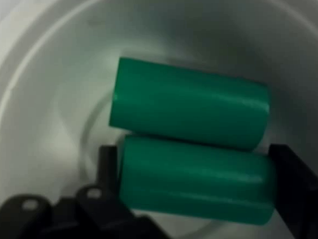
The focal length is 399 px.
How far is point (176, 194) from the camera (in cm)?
15.4
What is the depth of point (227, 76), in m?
0.16
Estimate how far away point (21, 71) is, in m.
0.14
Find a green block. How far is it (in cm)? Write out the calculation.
Position in the image: (202, 186)
Opposite edges: (191, 216), (200, 145)
Size in pixels = √((200 − 191)² + (216 − 145)²) = 72 px
Real size ≈ 2.8 cm
Depth = focal length × real size ÷ size in pixels = 399 × 2.8 ÷ 72 = 15.5 cm
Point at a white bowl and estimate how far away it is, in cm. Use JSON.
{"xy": [27, 56], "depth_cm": 13.4}
